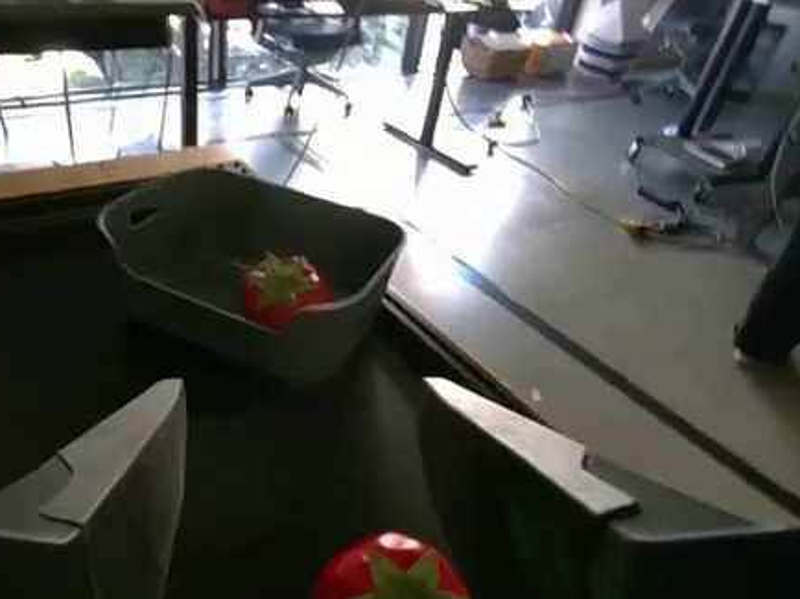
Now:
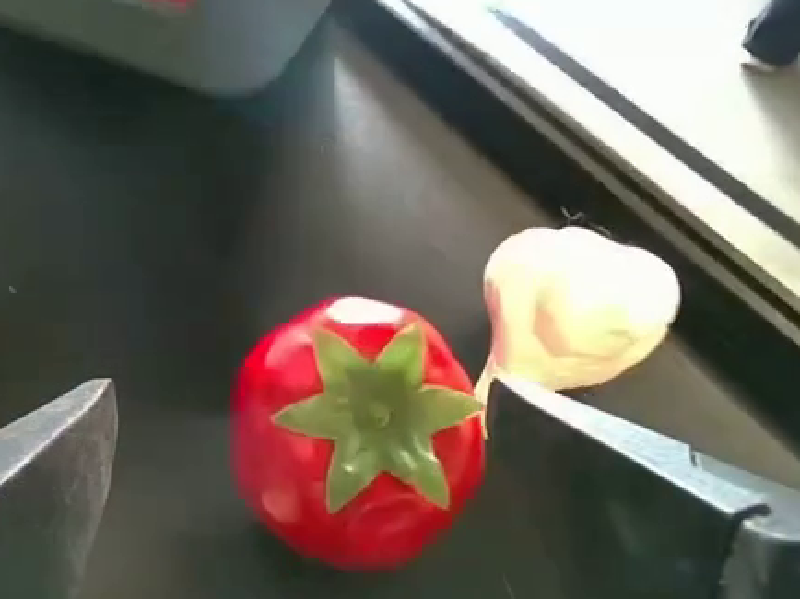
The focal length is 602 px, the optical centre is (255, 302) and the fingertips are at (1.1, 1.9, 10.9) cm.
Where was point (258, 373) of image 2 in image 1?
[331, 577]
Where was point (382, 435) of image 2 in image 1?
out of view
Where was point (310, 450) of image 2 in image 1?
out of view
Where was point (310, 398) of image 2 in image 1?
[366, 595]
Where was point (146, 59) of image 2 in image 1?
[246, 355]
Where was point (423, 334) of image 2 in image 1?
[436, 558]
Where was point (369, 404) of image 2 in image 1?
out of view
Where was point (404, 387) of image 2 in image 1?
[426, 591]
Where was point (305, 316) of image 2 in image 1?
[362, 542]
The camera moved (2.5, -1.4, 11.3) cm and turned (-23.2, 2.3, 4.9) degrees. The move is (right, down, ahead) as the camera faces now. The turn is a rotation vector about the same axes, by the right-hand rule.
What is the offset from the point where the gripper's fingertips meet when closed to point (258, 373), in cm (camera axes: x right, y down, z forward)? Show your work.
In image 1: (331, 577)
Lens distortion: small
Corrected for the turn = (331, 577) rotated by (23.2, -2.3, -4.9) degrees = (312, 310)
Disparity in y = 310 - 373 = -63 px
Pixels from centre = 310 - 302 = 8 px
Depth = (focal length * move down - pixels from centre * move ahead) / disparity = (602 * (-1.4) - 8 * 11.3) / (-63) = (-842.8 - 90.4) / (-63) = -933.2 / (-63) = 14.8 cm
Right of the camera = (x - centre x) * depth / focal length = (258 - 255) * 14.8 / 602 = 0.1 cm
Down from the camera = (y - centre y) * depth / focal length = (373 - 302) * 14.8 / 602 = 1.7 cm
From the fingertips = (right, down, depth) - fingertips = (0.1, 1.7, 14.8) - (1.1, 1.9, 10.9) = (-1.0, -0.2, 3.9) cm
Is that point where the fingertips would close? no
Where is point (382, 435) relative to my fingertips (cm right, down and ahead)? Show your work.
In image 1: out of view, so can't triangulate
Estimated depth ≈ 13.9 cm
Right of the camera = (x - centre x) * depth / focal length = (382 - 255) * 13.9 / 602 = 2.9 cm
Down from the camera = (y - centre y) * depth / focal length = (435 - 302) * 13.9 / 602 = 3.1 cm
From the fingertips = (right, down, depth) - fingertips = (2.9, 3.1, 13.9) - (1.1, 1.9, 10.9) = (1.8, 1.2, 3.0) cm
Is that point where the fingertips would close? no
